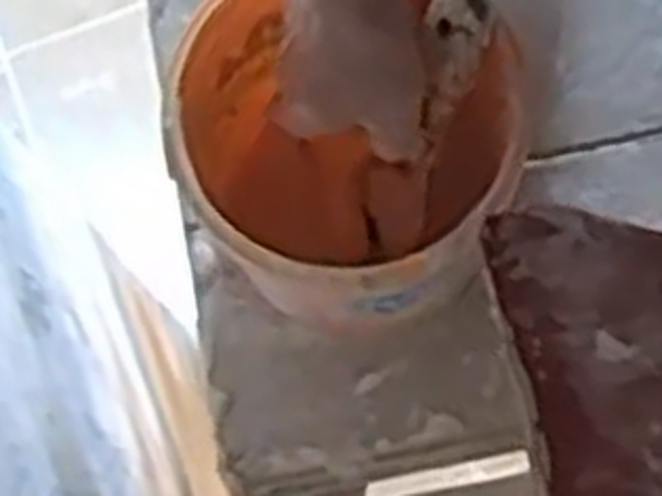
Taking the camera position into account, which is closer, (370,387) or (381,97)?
(381,97)

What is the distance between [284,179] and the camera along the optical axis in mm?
828

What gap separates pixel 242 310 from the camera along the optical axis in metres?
0.812

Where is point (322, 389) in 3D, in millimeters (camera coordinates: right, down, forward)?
(-4, 76, 795)

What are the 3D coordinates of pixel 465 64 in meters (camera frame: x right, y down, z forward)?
(0.063, -0.085, 0.680)

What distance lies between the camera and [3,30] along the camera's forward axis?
6.613ft

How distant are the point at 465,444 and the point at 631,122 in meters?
0.207

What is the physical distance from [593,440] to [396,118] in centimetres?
25.7

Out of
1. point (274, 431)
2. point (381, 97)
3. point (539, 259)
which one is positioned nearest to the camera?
point (539, 259)

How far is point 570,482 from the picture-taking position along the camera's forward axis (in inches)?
17.06

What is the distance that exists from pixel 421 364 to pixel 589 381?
35.8cm

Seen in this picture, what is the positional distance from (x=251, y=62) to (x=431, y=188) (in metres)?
0.113

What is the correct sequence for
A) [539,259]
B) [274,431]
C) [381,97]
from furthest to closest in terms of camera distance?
[274,431] > [381,97] > [539,259]

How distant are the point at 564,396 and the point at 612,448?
0.83 inches

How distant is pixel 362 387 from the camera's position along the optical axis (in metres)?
0.795

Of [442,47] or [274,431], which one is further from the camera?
[274,431]

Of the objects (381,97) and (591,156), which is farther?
(591,156)

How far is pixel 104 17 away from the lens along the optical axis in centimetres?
210.7

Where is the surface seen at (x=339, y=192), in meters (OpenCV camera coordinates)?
(0.005, -0.031, 0.807)

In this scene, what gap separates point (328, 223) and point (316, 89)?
180mm

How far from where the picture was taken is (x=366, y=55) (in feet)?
2.092

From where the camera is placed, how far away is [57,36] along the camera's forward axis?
80.86 inches

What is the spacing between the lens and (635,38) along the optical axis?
2.779ft
